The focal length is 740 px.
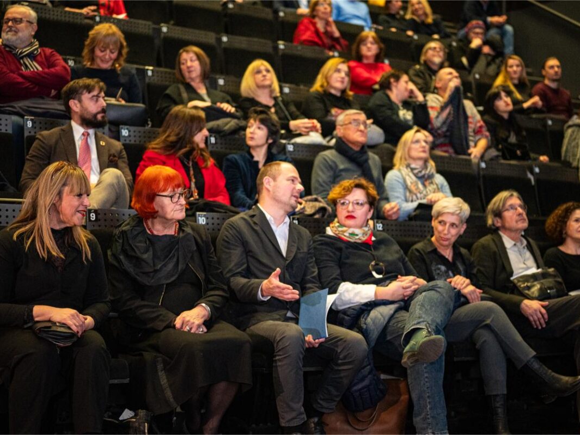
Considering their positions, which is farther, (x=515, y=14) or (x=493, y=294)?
(x=515, y=14)

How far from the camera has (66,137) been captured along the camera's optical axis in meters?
3.71

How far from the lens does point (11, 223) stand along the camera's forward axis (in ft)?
9.70

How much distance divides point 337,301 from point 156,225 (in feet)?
3.04

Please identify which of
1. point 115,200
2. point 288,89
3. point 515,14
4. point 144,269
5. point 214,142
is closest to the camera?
point 144,269

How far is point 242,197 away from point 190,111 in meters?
0.55

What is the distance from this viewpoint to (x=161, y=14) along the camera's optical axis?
6209mm

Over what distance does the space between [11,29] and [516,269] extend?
10.4ft

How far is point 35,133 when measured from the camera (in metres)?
3.91

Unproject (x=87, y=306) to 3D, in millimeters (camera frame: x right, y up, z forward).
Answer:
(-786, -345, 2890)

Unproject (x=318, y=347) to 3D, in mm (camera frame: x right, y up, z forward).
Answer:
(122, -557, 3195)

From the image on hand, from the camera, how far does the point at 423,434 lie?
3.09m

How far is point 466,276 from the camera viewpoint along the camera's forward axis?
3.97 m

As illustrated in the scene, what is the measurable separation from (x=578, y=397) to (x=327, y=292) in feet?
4.50

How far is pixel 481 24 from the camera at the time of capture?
8.00m

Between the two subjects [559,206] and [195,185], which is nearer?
[195,185]

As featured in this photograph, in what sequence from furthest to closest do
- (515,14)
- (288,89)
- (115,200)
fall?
(515,14) > (288,89) > (115,200)

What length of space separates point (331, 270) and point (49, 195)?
1399 millimetres

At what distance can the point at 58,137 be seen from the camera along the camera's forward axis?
12.1ft

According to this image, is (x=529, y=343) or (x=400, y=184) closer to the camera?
(x=529, y=343)

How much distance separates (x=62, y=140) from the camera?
3.69 meters

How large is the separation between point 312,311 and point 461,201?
1.26 metres

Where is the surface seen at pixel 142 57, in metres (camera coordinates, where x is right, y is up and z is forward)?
(-1.10, 1.20, 5.56)
